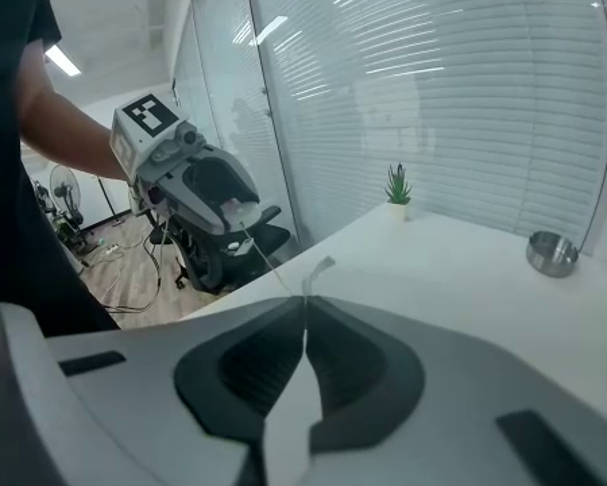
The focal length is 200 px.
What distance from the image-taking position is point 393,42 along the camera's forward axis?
0.33m

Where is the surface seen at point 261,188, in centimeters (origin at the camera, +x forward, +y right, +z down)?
(135.8, -29.8, -37.4)

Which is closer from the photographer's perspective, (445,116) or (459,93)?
(459,93)

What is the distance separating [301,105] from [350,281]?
27.62 inches

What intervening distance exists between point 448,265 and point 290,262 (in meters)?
0.31

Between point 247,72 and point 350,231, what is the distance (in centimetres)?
102.9

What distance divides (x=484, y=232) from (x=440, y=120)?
0.28 metres

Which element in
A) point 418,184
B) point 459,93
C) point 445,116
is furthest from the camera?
point 418,184

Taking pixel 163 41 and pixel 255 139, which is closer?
pixel 255 139

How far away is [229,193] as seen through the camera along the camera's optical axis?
26.3 centimetres

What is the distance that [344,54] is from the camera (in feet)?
1.43

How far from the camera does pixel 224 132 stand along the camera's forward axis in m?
1.50

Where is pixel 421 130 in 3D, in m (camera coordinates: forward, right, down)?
(0.417, 0.304, -0.272)

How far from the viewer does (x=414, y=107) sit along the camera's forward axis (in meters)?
0.40

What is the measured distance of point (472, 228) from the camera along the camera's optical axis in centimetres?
38.8

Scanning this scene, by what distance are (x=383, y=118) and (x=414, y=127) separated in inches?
3.81

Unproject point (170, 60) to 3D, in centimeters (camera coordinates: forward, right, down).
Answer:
(232.4, -248.4, -316.1)

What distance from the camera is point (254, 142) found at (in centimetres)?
112.7

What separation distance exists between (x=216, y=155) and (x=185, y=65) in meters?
2.92

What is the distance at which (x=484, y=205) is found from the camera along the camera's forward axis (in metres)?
0.39

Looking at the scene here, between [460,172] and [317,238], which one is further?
[317,238]

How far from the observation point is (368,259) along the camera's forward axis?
39.5 centimetres

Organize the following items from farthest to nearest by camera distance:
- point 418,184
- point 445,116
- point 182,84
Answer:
point 182,84 > point 418,184 > point 445,116
